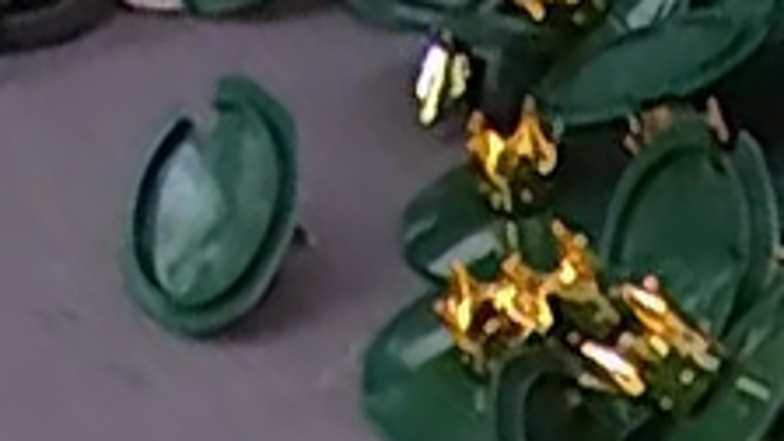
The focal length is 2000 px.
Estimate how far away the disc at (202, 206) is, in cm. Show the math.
Opposite edges: (220, 78), (220, 332)
Actual span ≈ 7.7 cm
Span in the image = 332 - 78 = 254 px
Distance = focal length * actual span / span in the image = 2000 * 7.7 / 254 = 60.6 cm
